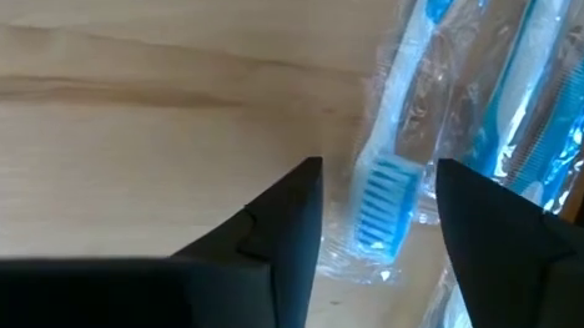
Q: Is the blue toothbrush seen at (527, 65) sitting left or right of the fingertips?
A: right
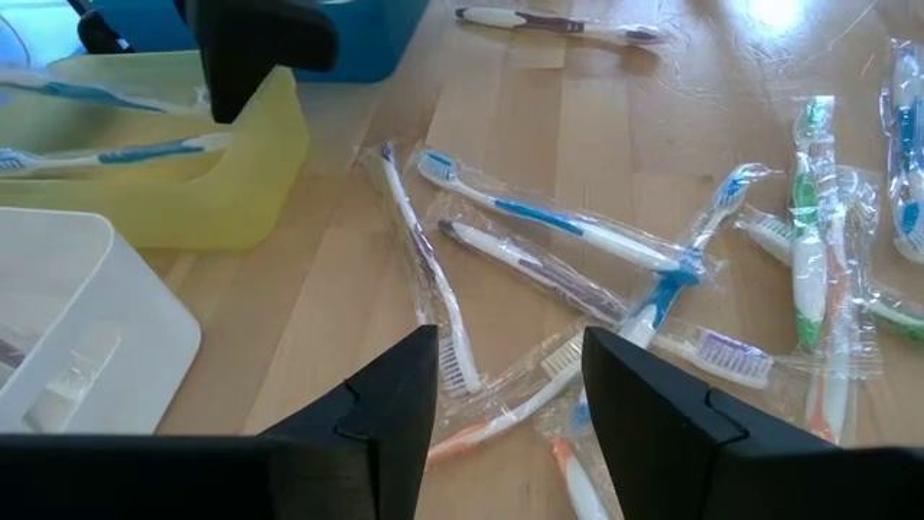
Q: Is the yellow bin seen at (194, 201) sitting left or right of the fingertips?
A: left
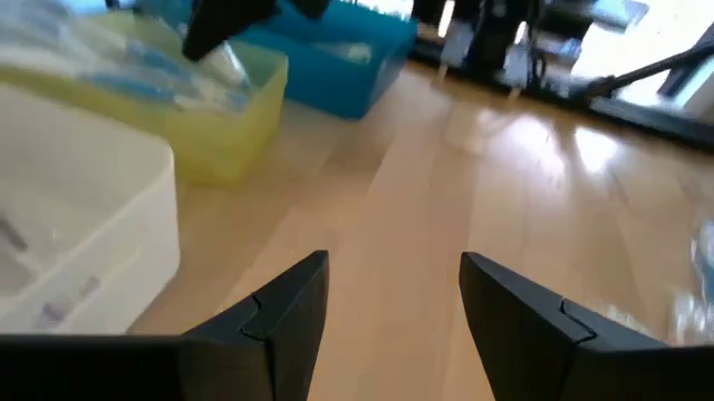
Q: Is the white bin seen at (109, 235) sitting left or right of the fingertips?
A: left
